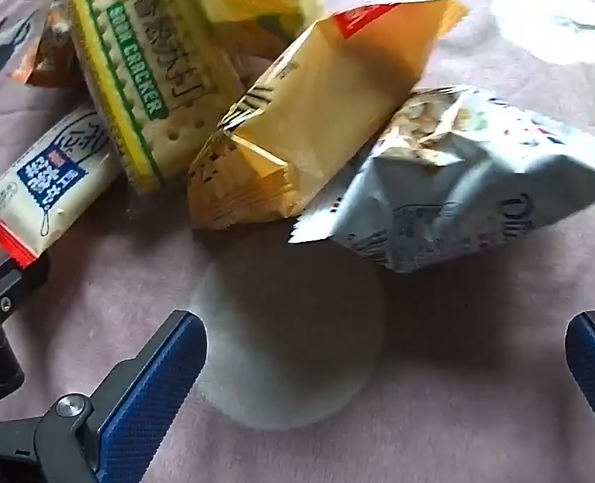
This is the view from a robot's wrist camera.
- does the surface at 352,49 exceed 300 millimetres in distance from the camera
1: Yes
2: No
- 2: No
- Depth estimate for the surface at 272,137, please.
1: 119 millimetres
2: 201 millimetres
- 1: 119 millimetres
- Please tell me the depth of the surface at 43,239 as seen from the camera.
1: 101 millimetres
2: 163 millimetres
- 2: 163 millimetres
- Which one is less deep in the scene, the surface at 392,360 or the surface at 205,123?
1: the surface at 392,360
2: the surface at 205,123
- 1: the surface at 392,360
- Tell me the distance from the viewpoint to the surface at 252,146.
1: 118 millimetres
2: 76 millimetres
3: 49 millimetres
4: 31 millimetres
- 1: 118 millimetres
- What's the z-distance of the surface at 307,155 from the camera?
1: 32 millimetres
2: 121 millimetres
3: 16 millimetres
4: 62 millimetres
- 2: 121 millimetres
